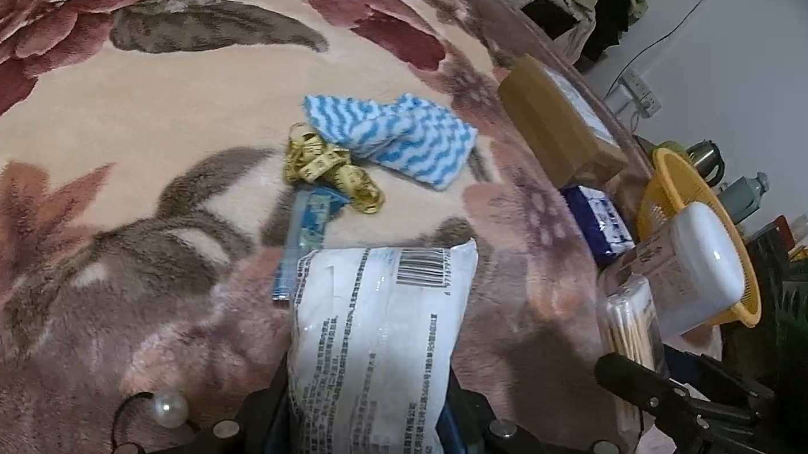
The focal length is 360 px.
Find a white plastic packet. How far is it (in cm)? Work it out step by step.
Location: (379, 367)
Edge pixels: (287, 382), (447, 386)
Size in pixels = sqrt((447 - 287)^2 + (386 - 382)^2) = 160 px
Actual size ≈ 4.3 cm
Distance = focal length * actual size / size in pixels = 360 * 4.3 / 160 = 9.7 cm
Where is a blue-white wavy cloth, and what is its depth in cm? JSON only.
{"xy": [400, 137], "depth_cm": 24.9}
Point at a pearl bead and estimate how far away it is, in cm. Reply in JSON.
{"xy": [169, 407], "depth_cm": 16.4}
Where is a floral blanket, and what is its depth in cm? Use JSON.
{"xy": [84, 133], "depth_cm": 21.3}
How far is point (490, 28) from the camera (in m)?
0.492
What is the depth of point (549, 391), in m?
0.230
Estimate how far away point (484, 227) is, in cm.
27.6
